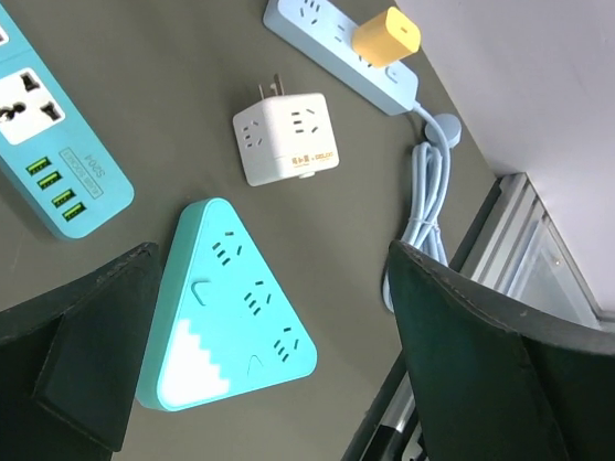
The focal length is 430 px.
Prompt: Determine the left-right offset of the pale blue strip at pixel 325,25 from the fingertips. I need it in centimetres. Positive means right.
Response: +4.5

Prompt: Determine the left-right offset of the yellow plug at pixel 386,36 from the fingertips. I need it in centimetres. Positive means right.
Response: +9.6

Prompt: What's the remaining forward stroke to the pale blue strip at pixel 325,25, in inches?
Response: 10.8

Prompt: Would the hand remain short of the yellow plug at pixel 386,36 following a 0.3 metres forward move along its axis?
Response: No.

